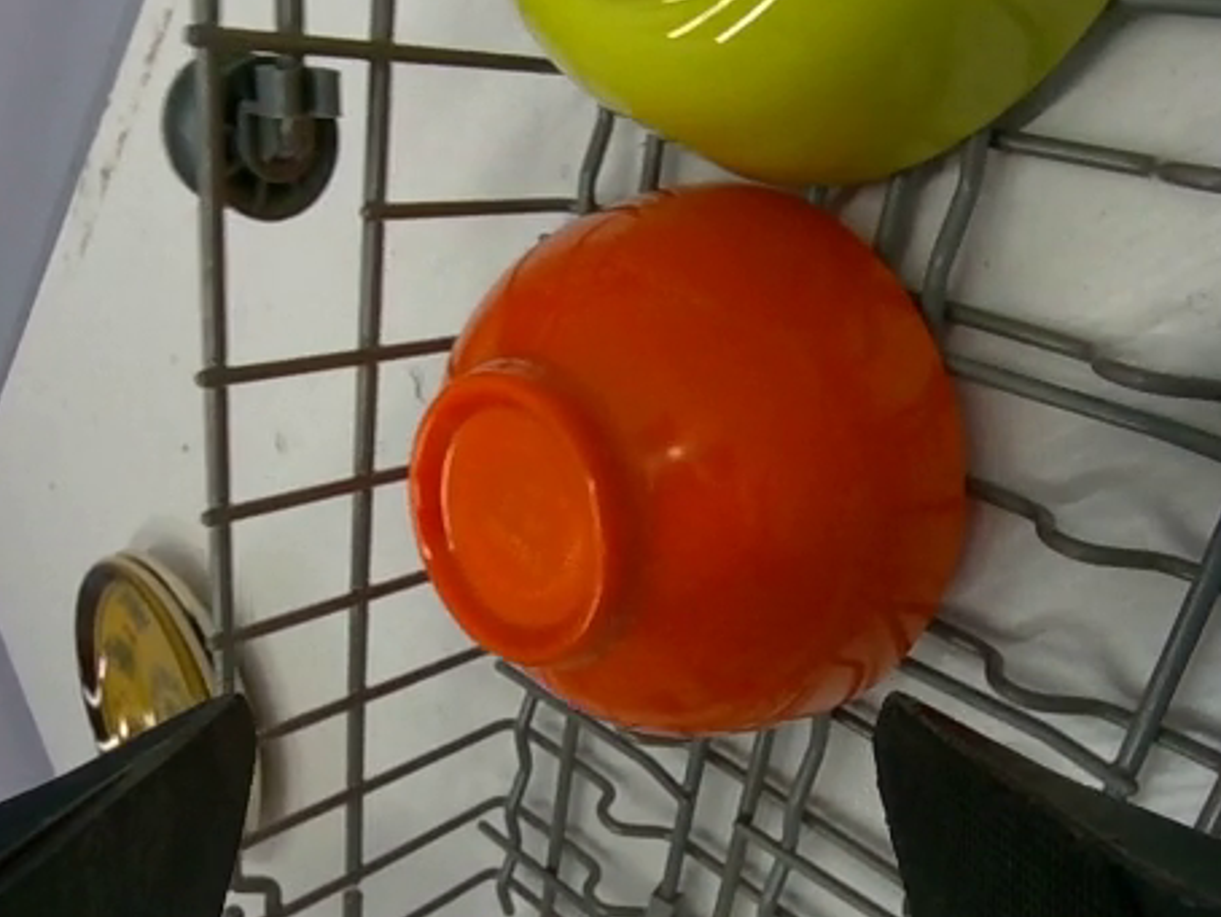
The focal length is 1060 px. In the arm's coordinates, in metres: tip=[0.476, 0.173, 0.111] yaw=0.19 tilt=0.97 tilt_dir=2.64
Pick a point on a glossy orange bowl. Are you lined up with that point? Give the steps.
Glossy orange bowl: pixel (687, 480)
Where the gripper would land if it went straight down: (701, 637)
Offset right in the image ~ -0.002 m
Offset up in the image ~ 0.025 m
Image right, in the arm's axes = (cos(yaw), sin(yaw)) = (cos(0.19), sin(0.19)) = (0.982, 0.189)
Image up, in the arm's axes = (-sin(yaw), cos(yaw)) = (-0.189, 0.982)
Move = offset right * image right + offset up * image up = -0.002 * (0.982, 0.189) + 0.025 * (-0.189, 0.982) = (-0.007, 0.024) m
Target = tip + move = (0.476, 0.173) + (-0.007, 0.024) = (0.469, 0.197) m
Length of the move = sqrt((-0.007)**2 + 0.024**2) = 0.025 m
Lined up (within 0.02 m)? 0.025 >= 0.02, so no
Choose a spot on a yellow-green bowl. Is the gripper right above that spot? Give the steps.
Yellow-green bowl: pixel (829, 44)
Where the gripper would land if it went straight down: (701, 637)
Offset right in the image ~ 0.009 m
Offset up in the image ~ 0.086 m
Image right, in the arm's axes = (cos(yaw), sin(yaw)) = (cos(0.19), sin(0.19)) = (0.982, 0.189)
Image up, in the arm's axes = (-sin(yaw), cos(yaw)) = (-0.189, 0.982)
Move = offset right * image right + offset up * image up = 0.009 * (0.982, 0.189) + 0.086 * (-0.189, 0.982) = (-0.007, 0.086) m
Target = tip + move = (0.476, 0.173) + (-0.007, 0.086) = (0.469, 0.259) m
Length of the move = sqrt((-0.007)**2 + 0.086**2) = 0.086 m
Lined up (within 0.02 m)? 0.086 >= 0.02, so no
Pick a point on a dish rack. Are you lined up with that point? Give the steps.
Dish rack: pixel (697, 896)
Where the gripper would land if it went straight down: (701, 637)
Offset right in the image ~ -0.046 m
Offset up in the image ~ -0.101 m
Image right, in the arm's axes = (cos(yaw), sin(yaw)) = (cos(0.19), sin(0.19)) = (0.982, 0.189)
Image up, in the arm's axes = (-sin(yaw), cos(yaw)) = (-0.189, 0.982)
Move = offset right * image right + offset up * image up = -0.046 * (0.982, 0.189) + (-0.101) * (-0.189, 0.982) = (-0.026, -0.108) m
Target = tip + move = (0.476, 0.173) + (-0.026, -0.108) = (0.450, 0.065) m
Length of the move = sqrt((-0.026)**2 + (-0.108)**2) = 0.111 m
Lined up (within 0.02 m)? 0.111 >= 0.02, so no
